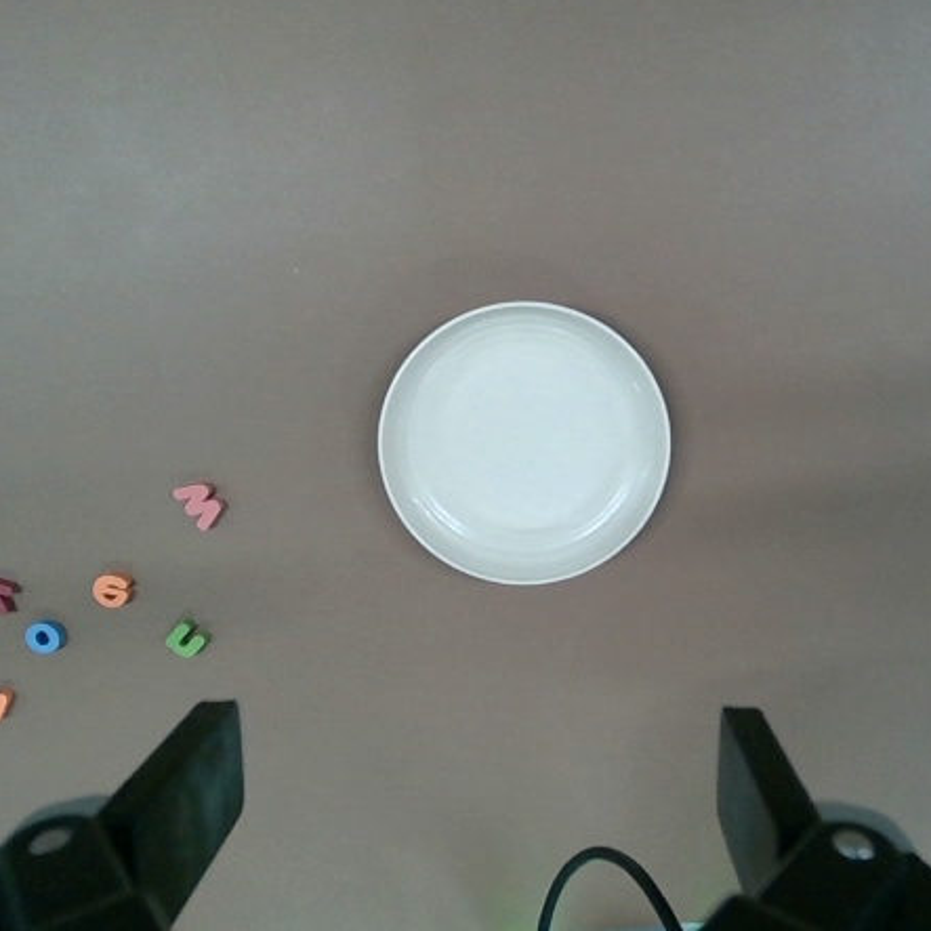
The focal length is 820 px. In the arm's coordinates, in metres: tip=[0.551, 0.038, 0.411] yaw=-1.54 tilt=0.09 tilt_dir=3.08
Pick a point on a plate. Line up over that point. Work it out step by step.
Plate: at (524, 431)
Spot straight below the gripper: (524, 397)
Offset right in the image ≈ 0.000 m
Offset up in the image ≈ -0.025 m
Image right, in the arm's axes = (cos(yaw), sin(yaw)) = (cos(-1.54), sin(-1.54)) = (0.031, -1.000)
Image up, in the arm's axes = (-sin(yaw), cos(yaw)) = (1.000, 0.031)
Move = offset right × image right + offset up × image up = 0.000 × (0.031, -1.000) + (-0.025) × (1.000, 0.031) = (-0.025, -0.001) m
Goal = tip + move = (0.551, 0.038) + (-0.025, -0.001) = (0.526, 0.037) m
Length of the move = √((-0.025)² + (-0.001)²) = 0.025 m
Lined up before the move (within 0.02 m)? 0.025 ≥ 0.02, so no
